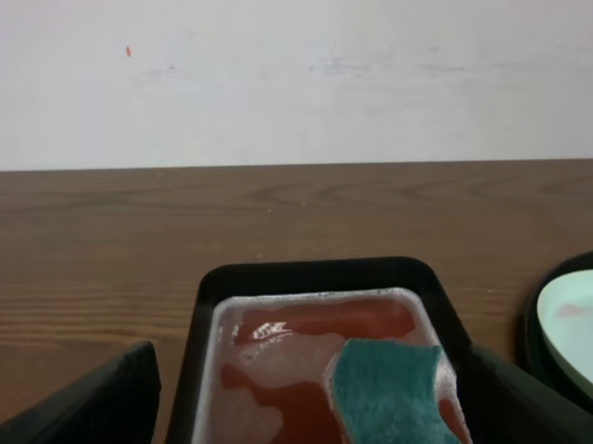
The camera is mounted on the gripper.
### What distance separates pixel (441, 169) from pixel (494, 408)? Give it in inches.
Roughly 22.1 in

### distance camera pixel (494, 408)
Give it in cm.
Roughly 7.7 cm

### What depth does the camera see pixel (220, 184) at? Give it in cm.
Roughly 56.7 cm

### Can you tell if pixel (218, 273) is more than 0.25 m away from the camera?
Yes

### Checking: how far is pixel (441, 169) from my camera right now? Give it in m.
Roughly 0.596 m

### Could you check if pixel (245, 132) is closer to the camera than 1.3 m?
Yes

